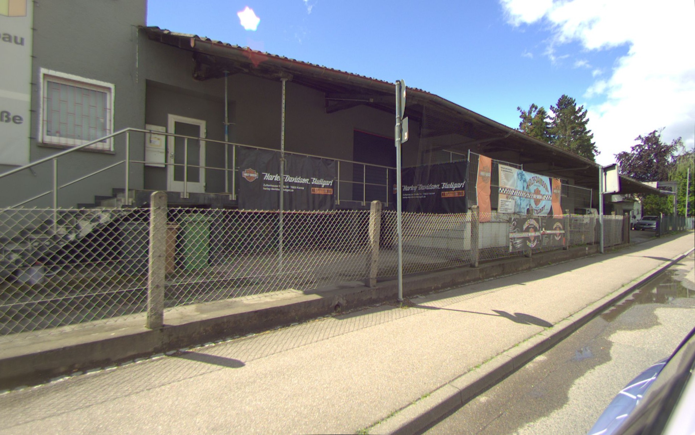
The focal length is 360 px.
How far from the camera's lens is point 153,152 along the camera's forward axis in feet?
27.9

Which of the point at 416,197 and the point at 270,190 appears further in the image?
the point at 416,197

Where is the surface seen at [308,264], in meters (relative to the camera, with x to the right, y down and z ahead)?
(-0.76, 1.08, 8.02)

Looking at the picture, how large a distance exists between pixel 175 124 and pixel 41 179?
3.02 meters

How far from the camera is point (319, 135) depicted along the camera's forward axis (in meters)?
11.4

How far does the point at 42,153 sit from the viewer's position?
6.88 meters

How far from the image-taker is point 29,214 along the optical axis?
6.76 m

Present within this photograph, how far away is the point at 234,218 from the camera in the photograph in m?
9.61

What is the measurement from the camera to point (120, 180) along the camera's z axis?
305 inches

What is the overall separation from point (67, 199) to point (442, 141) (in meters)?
13.5

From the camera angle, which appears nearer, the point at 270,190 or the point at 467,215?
the point at 270,190

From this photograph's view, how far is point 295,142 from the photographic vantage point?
1080cm

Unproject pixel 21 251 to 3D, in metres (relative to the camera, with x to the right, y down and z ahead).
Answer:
(-4.91, 0.57, 5.49)

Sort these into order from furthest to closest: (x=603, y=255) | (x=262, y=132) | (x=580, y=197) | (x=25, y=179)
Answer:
(x=580, y=197) > (x=603, y=255) > (x=262, y=132) > (x=25, y=179)

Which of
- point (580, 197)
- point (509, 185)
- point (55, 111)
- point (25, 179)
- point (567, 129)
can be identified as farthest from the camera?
point (567, 129)

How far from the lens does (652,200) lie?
56868 millimetres

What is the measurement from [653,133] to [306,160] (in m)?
81.9

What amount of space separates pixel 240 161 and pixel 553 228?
882 centimetres

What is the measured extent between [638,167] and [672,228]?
45.9 m

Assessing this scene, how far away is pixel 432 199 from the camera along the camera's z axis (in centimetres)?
1009

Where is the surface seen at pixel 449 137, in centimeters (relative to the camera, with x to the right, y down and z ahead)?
(480, -330, 1625)

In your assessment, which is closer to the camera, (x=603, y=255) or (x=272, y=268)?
(x=272, y=268)

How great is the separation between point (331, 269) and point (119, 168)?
16.5 ft
